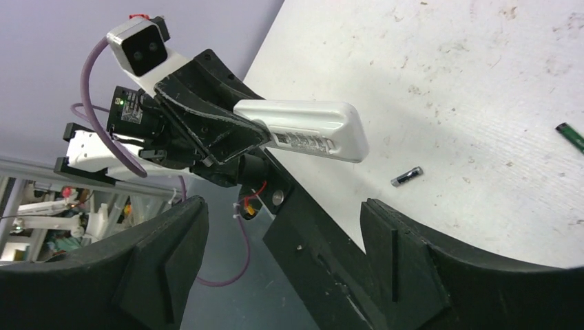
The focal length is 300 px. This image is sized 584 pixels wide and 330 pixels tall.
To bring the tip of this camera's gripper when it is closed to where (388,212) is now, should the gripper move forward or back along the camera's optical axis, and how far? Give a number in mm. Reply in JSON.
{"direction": "back", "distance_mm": 32}

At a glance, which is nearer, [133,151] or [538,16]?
[538,16]

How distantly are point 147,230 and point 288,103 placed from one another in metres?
0.159

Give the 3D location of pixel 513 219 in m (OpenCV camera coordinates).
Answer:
(0.230, 0.057, 0.304)

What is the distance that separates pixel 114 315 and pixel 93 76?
718 millimetres

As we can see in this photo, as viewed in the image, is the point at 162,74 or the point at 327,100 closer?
the point at 162,74

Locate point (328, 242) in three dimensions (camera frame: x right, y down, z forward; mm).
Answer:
(60, 122, 467)

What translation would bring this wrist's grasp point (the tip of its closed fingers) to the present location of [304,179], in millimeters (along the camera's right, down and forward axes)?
(28, 8, 389)

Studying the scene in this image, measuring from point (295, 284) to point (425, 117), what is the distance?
0.326 meters

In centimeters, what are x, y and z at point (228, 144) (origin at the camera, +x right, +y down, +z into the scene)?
(-6.1, -2.0, 29.8)

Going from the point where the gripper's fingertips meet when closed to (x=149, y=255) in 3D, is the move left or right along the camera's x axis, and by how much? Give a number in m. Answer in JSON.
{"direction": "left", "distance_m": 0.039}

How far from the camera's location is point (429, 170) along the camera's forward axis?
379 mm

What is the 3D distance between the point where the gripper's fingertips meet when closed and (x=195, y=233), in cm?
4.4

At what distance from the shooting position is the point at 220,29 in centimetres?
71.7

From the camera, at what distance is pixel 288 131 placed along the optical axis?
0.233 meters

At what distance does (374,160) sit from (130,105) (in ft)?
1.082

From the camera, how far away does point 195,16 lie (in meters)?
0.677

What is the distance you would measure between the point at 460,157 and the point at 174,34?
0.633m

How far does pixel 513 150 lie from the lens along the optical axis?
0.318m

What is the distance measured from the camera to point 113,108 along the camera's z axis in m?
0.330

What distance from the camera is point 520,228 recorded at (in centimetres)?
29.8

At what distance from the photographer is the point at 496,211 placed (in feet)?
1.037

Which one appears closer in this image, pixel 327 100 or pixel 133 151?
pixel 133 151

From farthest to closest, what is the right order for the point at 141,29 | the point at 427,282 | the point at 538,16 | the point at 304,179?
1. the point at 304,179
2. the point at 538,16
3. the point at 141,29
4. the point at 427,282

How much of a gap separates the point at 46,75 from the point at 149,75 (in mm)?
469

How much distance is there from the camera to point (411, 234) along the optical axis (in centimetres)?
9.4

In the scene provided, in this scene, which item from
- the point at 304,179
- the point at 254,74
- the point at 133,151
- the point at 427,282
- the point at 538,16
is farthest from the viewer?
the point at 254,74
